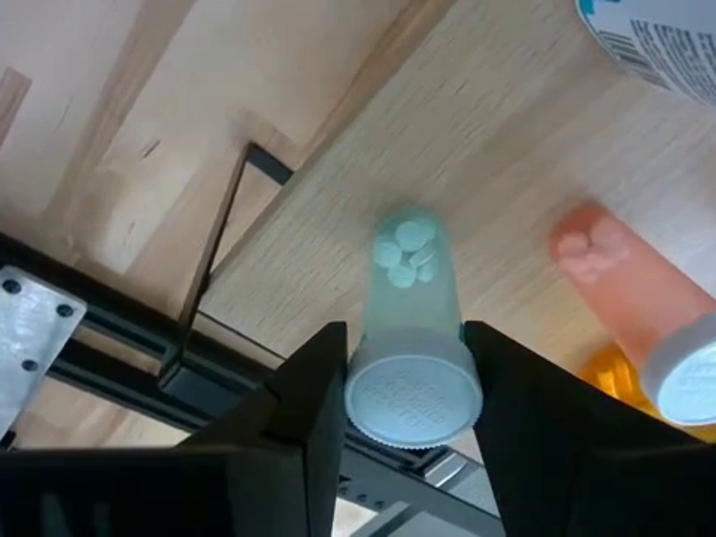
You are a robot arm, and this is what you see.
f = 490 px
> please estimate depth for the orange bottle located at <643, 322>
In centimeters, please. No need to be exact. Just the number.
12
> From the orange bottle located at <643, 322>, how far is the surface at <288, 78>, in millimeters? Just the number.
215
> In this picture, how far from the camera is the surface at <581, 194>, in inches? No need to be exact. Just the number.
6
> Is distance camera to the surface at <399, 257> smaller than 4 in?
Nope.
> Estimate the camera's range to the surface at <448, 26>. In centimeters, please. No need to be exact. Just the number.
12
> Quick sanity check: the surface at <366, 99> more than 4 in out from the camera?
Yep.
